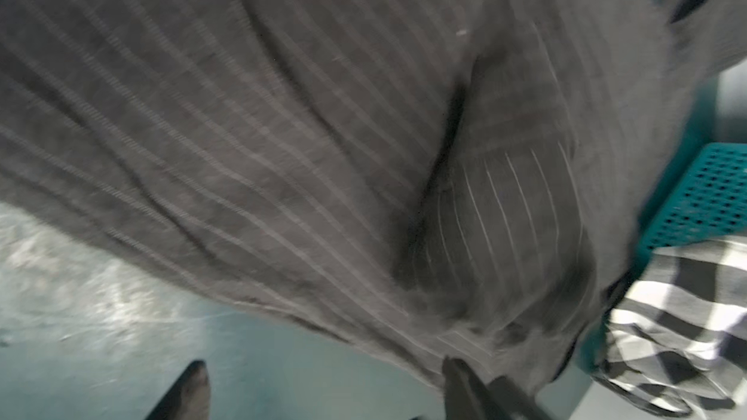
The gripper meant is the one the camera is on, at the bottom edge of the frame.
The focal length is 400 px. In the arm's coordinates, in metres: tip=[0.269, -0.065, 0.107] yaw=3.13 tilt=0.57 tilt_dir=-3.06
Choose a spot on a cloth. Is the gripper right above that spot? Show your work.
Cloth: pixel (305, 51)
Where the gripper would land: (198, 210)
Offset right in the image ~ 0.051 m
Offset up in the image ~ 0.057 m
Image right, in the arm's axes = (cos(yaw), sin(yaw)) = (cos(3.13), sin(3.13)) = (-1.000, 0.012)
Image up, in the arm's axes = (-sin(yaw), cos(yaw)) = (-0.012, -1.000)
Move = offset right * image right + offset up * image up = 0.051 * (-1.000, 0.012) + 0.057 * (-0.012, -1.000) = (-0.052, -0.056) m
Goal = tip + move = (0.269, -0.065) + (-0.052, -0.056) = (0.217, -0.121) m
Length of the move = sqrt((-0.052)**2 + (-0.056)**2) = 0.076 m
Lined up (within 0.02 m)? 0.076 >= 0.02, so no
